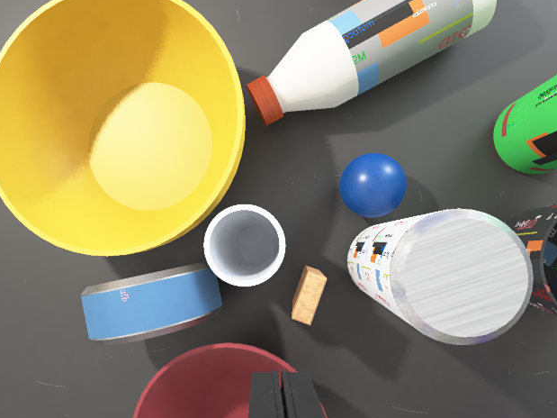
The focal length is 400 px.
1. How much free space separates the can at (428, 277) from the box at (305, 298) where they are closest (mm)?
About 20 mm.
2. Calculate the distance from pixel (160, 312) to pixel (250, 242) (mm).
About 96 mm.
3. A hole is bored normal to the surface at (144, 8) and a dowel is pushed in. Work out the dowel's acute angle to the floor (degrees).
About 7 deg.
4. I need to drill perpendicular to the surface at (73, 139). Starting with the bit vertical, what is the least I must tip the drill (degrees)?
About 46 deg.
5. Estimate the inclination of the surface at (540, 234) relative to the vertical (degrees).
About 3 deg.
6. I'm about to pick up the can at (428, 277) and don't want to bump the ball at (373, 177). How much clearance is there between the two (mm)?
About 5 mm.
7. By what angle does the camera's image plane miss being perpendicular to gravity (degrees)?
About 5 deg.
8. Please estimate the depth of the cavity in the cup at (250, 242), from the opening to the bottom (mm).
About 69 mm.
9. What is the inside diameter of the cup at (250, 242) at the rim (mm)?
About 40 mm.
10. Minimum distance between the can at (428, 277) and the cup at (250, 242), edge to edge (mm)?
About 43 mm.
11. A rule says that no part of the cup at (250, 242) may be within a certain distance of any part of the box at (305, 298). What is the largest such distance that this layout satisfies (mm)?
About 16 mm.
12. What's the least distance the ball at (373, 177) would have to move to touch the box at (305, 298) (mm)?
About 46 mm.
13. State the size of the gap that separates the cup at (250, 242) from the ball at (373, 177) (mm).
About 47 mm.
